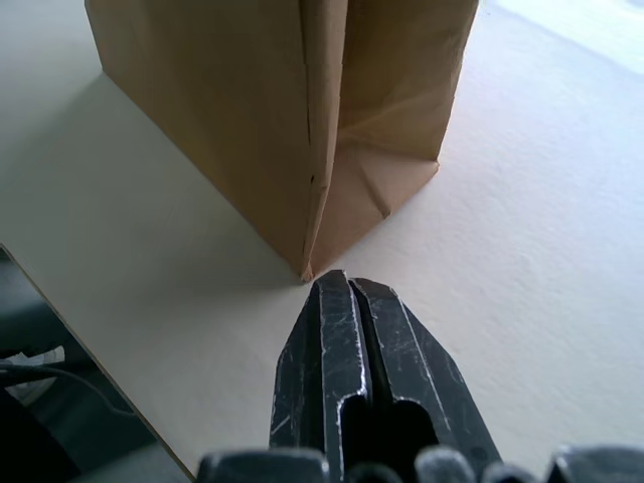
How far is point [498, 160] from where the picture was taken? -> 0.23 m.
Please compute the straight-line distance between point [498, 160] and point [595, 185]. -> 0.05 m.
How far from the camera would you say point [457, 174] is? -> 0.22 m.
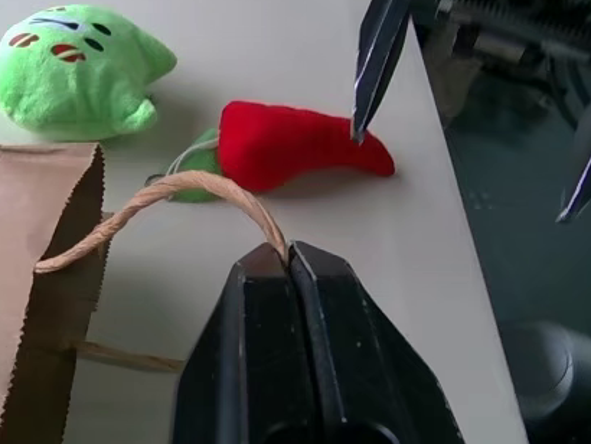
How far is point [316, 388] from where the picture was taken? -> 0.06 m.
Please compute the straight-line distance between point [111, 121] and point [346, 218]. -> 0.13 m.
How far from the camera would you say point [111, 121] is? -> 0.27 m.
